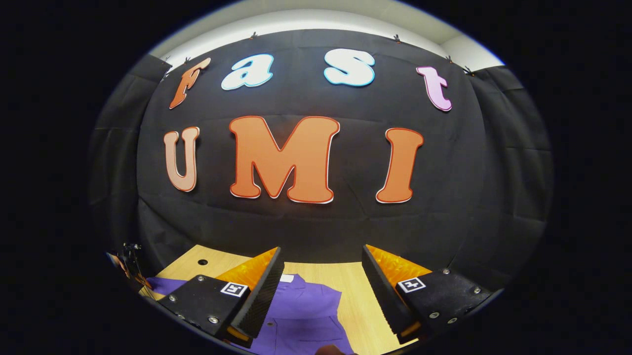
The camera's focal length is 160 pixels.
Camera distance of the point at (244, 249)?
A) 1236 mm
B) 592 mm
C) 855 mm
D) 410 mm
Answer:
B
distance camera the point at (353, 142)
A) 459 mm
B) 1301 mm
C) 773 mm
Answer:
A
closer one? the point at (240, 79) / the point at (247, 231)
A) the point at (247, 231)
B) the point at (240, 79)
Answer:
B
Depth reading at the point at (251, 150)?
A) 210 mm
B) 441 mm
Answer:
B
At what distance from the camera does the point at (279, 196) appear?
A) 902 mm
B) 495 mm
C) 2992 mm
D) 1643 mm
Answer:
B
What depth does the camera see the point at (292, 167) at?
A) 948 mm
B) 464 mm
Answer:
B
